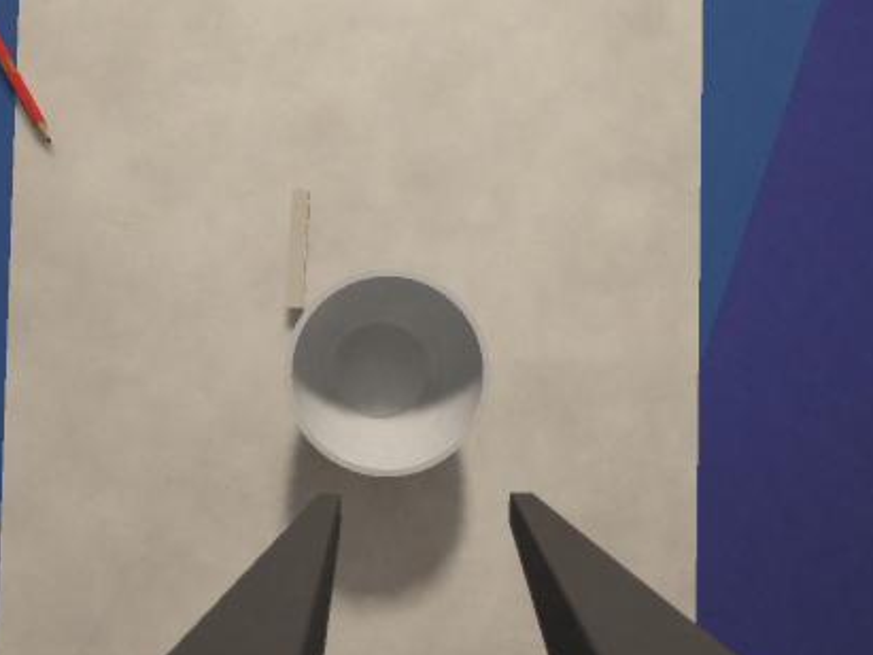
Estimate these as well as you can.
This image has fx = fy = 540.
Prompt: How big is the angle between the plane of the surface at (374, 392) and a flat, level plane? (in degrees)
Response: Approx. 0 deg.

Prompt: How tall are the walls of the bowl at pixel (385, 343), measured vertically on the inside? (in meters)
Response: Approx. 0.050 metres.

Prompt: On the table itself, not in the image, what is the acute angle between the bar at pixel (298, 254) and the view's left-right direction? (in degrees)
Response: Approx. 87 deg.

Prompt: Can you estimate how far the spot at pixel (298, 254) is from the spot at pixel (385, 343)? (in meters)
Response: Approx. 0.077 metres.

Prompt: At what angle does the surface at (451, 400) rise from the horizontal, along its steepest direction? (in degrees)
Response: Approx. 63 deg.

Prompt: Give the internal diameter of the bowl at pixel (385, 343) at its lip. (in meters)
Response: Approx. 0.105 metres.

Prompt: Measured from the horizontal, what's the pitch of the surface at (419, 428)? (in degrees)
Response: Approx. 59 deg.

